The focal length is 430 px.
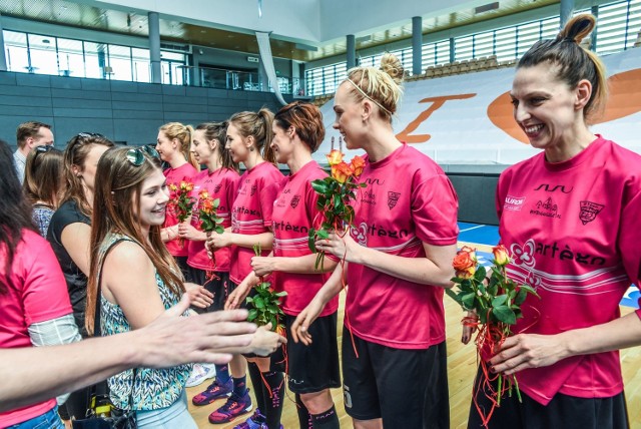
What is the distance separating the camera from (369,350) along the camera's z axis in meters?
1.64

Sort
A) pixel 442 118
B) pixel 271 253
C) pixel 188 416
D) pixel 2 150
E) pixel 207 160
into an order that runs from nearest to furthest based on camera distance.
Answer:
pixel 2 150 → pixel 188 416 → pixel 271 253 → pixel 207 160 → pixel 442 118

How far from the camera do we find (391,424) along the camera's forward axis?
5.09 feet

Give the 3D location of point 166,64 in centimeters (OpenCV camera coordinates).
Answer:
(-511, -498, 1420)

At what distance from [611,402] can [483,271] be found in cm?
50

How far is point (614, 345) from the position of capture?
3.54 ft

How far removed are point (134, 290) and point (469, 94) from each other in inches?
518

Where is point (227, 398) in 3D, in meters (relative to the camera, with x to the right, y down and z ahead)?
(-0.61, 1.21, 2.81)

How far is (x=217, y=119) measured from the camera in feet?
49.3

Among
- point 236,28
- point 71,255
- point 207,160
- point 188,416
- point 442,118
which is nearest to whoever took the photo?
point 188,416

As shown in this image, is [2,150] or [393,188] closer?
[2,150]

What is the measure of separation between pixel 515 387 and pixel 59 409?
2.36 metres

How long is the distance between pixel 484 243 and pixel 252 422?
536 cm

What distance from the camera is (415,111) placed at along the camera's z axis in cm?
1356

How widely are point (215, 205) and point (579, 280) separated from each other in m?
1.97

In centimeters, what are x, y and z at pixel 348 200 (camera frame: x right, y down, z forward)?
(10, -5, 157)

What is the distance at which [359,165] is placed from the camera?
1.56m

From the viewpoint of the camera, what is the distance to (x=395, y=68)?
1756 mm

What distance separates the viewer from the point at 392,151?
65.3 inches

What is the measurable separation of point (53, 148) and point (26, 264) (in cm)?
161

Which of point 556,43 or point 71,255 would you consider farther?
point 71,255

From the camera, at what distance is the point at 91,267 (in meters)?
1.46
